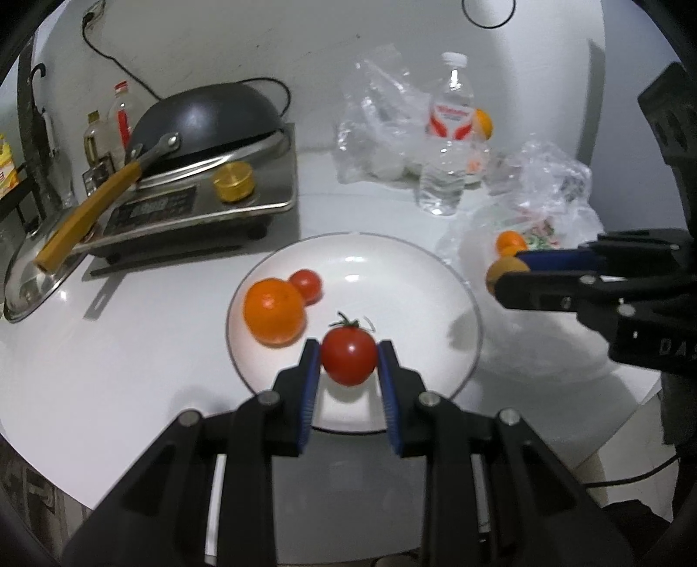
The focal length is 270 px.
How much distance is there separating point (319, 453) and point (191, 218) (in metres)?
0.22

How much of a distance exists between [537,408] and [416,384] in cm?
14.2

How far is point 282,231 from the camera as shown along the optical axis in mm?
313

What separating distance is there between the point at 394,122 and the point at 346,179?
12.9cm

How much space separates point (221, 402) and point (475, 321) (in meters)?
0.18

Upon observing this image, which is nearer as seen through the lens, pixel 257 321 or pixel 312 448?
pixel 312 448

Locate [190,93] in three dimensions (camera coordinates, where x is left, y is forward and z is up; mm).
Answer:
(239, 281, 288)

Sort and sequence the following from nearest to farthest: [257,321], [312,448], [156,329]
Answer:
[312,448]
[257,321]
[156,329]

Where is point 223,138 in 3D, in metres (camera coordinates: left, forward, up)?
(0.171, 0.305, 0.199)

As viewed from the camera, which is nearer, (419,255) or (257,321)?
(257,321)

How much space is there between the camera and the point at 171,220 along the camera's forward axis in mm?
216

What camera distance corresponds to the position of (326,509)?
0.11 metres

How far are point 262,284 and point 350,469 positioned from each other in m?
0.13

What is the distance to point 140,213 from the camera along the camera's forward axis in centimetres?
22.1

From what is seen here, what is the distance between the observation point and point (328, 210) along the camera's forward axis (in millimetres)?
351

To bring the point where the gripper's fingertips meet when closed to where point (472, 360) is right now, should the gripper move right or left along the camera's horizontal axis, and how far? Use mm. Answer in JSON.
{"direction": "right", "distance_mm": 77}

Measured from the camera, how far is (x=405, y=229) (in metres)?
0.32

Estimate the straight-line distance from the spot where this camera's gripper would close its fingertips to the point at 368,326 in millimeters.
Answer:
72

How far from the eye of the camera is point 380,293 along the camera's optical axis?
0.23 meters

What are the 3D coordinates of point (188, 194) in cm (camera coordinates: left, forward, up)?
(16.6, 23.4, 9.1)

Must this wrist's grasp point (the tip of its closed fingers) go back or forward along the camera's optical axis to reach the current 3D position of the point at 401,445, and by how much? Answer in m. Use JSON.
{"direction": "back", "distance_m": 0.064}

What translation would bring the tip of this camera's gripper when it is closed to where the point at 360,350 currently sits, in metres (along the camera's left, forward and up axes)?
(-0.006, -0.019, 0.005)

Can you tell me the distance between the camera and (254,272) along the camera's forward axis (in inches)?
8.13

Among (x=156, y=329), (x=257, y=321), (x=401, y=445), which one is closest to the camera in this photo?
(x=401, y=445)

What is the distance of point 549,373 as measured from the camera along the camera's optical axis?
164 mm

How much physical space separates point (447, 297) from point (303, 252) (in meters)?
0.13

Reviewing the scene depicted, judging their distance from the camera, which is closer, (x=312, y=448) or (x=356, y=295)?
(x=312, y=448)
